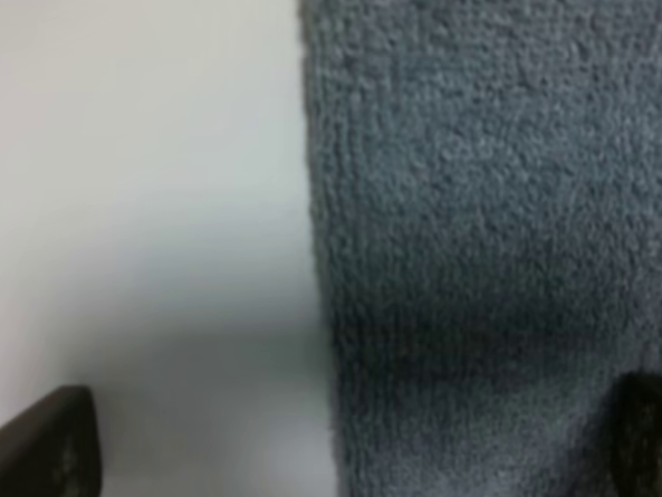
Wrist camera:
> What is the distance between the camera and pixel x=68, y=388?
Pixel x=68, y=388 has a depth from the camera of 4.6 in.
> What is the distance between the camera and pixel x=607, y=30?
Pixel x=607, y=30 has a depth from the camera of 3.9 in.
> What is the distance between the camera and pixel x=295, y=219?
Pixel x=295, y=219 has a depth from the camera of 4.3 in.
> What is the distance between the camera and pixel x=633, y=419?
Pixel x=633, y=419 has a depth from the camera of 4.6 in.
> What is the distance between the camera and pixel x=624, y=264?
Pixel x=624, y=264 has a depth from the camera of 4.5 in.
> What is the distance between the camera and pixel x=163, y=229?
Pixel x=163, y=229 has a depth from the camera of 4.3 in.
